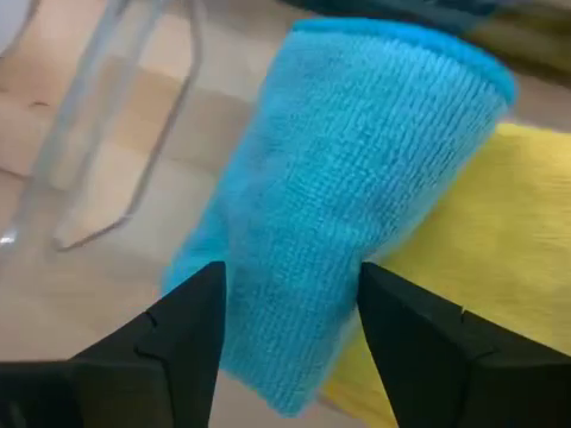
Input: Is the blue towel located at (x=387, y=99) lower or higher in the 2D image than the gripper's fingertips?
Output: higher
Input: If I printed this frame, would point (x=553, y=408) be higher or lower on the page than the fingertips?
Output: lower
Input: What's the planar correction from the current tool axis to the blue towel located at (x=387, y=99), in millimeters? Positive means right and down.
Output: [22, -48]
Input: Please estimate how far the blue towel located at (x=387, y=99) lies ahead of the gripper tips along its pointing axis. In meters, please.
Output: 0.011
